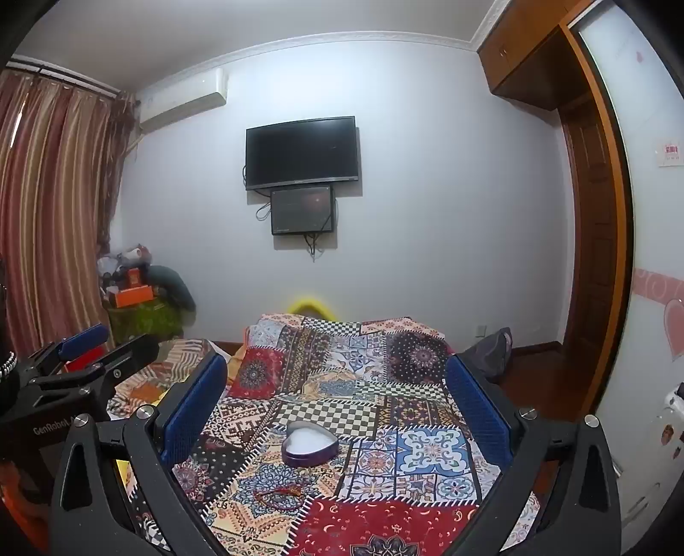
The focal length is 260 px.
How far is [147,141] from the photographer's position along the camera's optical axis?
1612 millimetres

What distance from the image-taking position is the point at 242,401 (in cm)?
72.2

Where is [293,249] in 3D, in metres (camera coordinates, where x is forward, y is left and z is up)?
(1.680, 0.255, 0.213)

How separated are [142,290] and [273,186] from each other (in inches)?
42.82

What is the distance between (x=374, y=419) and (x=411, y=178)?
1.45m

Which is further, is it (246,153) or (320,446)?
(246,153)

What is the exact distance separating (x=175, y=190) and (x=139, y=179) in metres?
0.48

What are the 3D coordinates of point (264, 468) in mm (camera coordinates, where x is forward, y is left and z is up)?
(346, 114, -306)

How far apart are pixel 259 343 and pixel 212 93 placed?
1.75 meters

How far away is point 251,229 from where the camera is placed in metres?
1.68

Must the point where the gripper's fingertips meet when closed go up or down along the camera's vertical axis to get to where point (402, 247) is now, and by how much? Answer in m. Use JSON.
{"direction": "up", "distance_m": 0.255}

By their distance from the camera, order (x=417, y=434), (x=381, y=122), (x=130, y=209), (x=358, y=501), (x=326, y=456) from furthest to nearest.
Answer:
1. (x=130, y=209)
2. (x=381, y=122)
3. (x=417, y=434)
4. (x=326, y=456)
5. (x=358, y=501)

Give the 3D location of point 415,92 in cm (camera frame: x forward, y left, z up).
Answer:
(139.4, -55.9, 129.4)

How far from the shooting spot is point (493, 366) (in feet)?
4.41

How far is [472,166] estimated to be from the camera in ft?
4.78

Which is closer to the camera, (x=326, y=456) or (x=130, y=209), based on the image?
(x=326, y=456)

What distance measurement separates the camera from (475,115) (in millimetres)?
1377

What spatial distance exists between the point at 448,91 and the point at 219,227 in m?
1.90

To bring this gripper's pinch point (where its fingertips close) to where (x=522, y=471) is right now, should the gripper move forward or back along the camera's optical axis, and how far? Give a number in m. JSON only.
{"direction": "back", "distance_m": 0.088}

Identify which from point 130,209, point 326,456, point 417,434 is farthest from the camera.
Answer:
point 130,209

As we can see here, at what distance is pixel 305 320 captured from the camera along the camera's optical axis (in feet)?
3.60

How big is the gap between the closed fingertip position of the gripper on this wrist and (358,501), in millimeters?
304

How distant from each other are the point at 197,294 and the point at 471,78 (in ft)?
8.62

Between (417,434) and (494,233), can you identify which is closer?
(417,434)

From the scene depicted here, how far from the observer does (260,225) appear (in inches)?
65.72

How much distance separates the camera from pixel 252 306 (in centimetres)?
177.8

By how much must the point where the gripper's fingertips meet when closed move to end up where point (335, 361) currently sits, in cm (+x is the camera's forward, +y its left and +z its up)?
(71.2, -0.5, -22.0)
